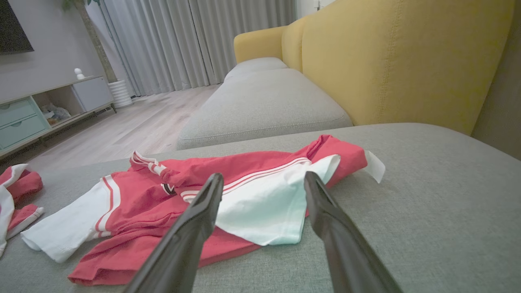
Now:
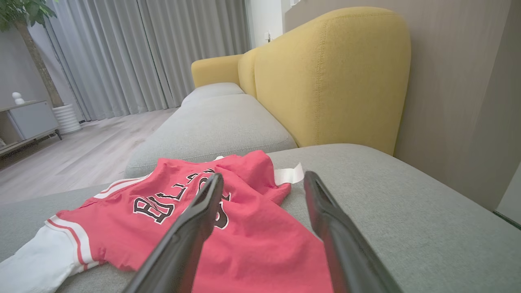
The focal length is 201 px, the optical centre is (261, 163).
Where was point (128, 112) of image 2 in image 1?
[173, 88]
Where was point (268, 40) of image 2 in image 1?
[318, 8]
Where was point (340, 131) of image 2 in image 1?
[409, 108]
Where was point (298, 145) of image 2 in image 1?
[353, 123]
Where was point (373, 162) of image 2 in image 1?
[460, 146]
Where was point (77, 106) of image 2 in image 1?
[129, 82]
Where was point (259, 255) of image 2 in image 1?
hidden
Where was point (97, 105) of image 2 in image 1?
[146, 81]
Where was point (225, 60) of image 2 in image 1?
[269, 33]
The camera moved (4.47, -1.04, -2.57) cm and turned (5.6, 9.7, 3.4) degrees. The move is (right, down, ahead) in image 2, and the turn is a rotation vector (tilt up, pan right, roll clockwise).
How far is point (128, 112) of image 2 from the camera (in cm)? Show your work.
In image 1: (173, 88)
Lens distortion: small
Without the rotation = (173, 88) rotated by (-5.6, -9.7, -3.4) degrees = (128, 110)
Disparity in y = 110 - 112 = -2 px, too small to triangulate
Depth: about 331.6 cm
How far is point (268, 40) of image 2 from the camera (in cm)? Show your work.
In image 1: (318, 8)
Lens distortion: small
Without the rotation = (318, 8) rotated by (-5.6, -9.7, -3.4) degrees = (272, 39)
Disparity in x = 272 - 268 = 4 px, too small to triangulate
Depth: about 206.6 cm
